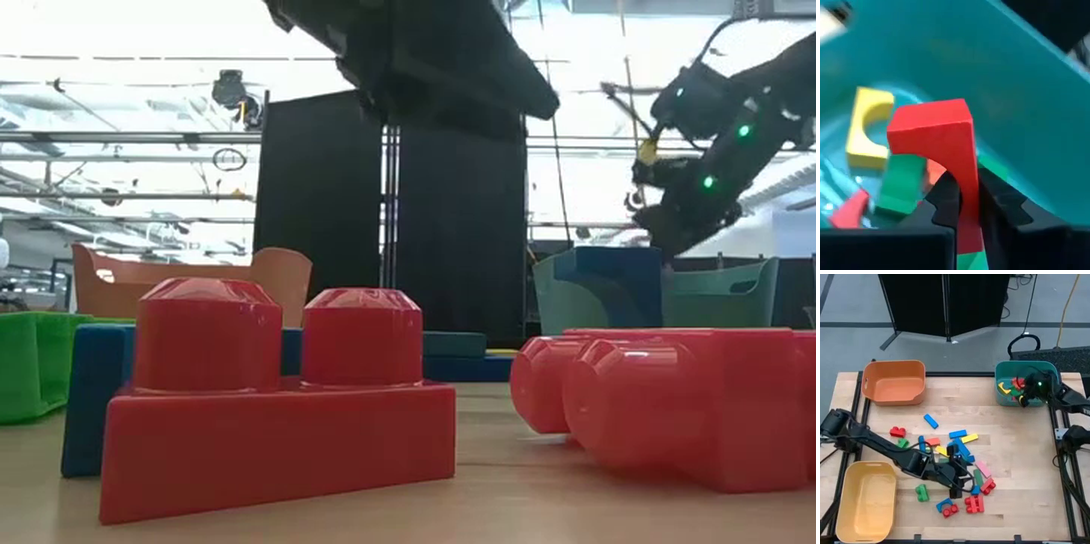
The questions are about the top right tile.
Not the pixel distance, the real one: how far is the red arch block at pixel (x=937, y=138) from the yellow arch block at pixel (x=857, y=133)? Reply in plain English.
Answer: roughly 5.0 inches
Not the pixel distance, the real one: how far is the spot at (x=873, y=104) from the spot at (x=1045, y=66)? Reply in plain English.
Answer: roughly 5.4 inches
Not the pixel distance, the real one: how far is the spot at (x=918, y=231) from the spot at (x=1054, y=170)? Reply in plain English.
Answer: roughly 8.1 inches
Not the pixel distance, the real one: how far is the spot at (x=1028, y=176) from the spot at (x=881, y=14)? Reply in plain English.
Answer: roughly 7.5 inches
